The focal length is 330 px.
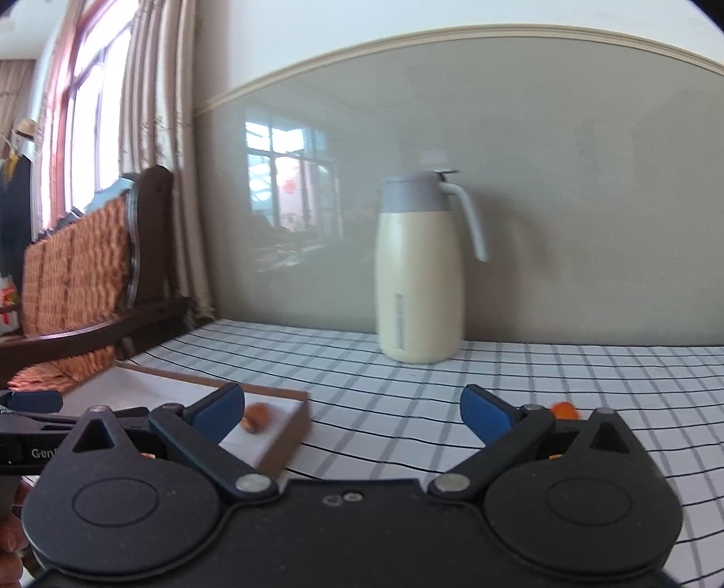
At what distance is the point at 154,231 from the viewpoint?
697 millimetres

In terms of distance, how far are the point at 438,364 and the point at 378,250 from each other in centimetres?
18.6

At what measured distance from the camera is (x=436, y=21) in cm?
45.3

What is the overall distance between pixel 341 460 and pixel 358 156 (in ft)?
1.691

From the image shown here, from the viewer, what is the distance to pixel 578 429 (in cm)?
7.3

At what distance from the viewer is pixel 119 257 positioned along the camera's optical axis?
0.660 meters

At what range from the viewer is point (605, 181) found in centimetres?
41.5

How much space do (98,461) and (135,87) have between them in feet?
3.555

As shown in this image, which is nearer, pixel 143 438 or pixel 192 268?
pixel 143 438

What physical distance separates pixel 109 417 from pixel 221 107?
851 millimetres

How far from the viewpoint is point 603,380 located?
13.95 inches

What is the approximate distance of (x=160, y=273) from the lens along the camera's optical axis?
0.728 m

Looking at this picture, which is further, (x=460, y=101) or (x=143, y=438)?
(x=460, y=101)

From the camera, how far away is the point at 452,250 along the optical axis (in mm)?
453

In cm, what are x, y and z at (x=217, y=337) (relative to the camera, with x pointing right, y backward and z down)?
(-28.1, -65.2, 6.1)

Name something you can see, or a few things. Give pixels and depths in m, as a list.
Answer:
- tray (290, 434): 0.290 m
- orange fruit (564, 410): 0.266 m

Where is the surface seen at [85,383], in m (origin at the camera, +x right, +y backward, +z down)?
(-0.381, -0.357, 0.108)

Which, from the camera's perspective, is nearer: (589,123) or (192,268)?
(589,123)
